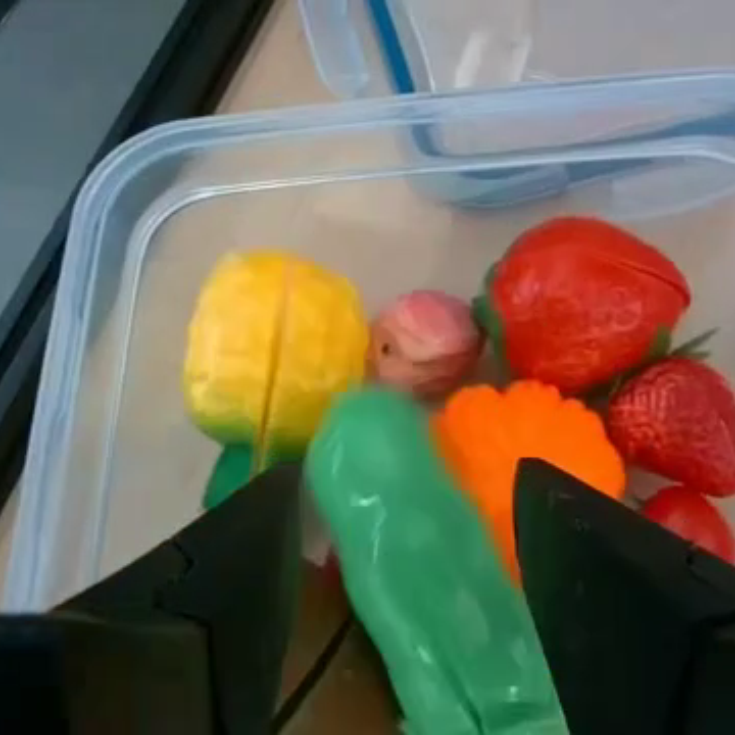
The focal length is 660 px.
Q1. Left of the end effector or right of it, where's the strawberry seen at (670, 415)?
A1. From the hand's current position, the strawberry seen at (670, 415) is to the right.

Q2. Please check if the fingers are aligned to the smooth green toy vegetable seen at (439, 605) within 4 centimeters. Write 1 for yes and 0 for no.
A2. 1

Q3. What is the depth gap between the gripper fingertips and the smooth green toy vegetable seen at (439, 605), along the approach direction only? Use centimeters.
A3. Along where the gripper points, the separation between its tips and the smooth green toy vegetable seen at (439, 605) is 0.6 centimeters.

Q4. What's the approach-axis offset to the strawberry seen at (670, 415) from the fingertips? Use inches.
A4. Only counting the approach direction, the strawberry seen at (670, 415) is forward of the fingertip plane by 1.7 inches.

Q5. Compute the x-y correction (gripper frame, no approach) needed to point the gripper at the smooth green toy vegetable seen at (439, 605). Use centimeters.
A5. To line the gripper up with the smooth green toy vegetable seen at (439, 605) in its own frame, it should move 0.6 centimeters to the right and 2.8 centimeters down.

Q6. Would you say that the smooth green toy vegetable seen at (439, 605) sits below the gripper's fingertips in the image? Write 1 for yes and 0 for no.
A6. 1.

